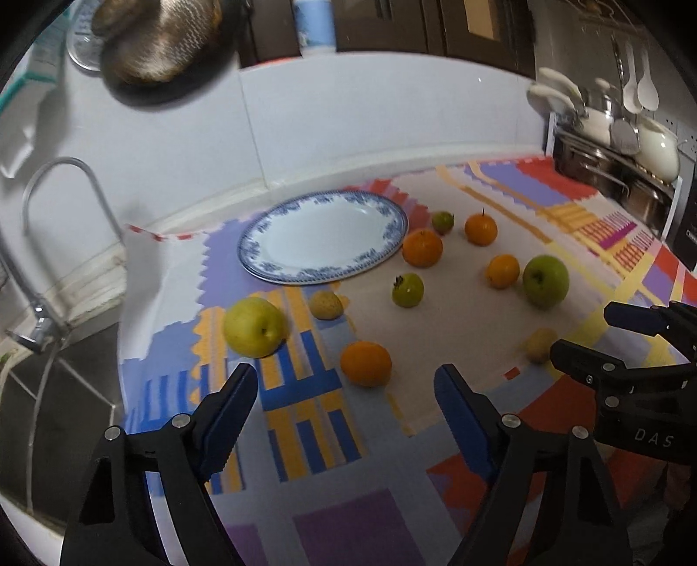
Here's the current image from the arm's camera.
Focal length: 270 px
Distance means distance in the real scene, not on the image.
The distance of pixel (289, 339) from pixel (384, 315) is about 8.3 centimeters.
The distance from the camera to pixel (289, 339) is 22.0 centimeters.
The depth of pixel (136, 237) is 27.9 centimeters.
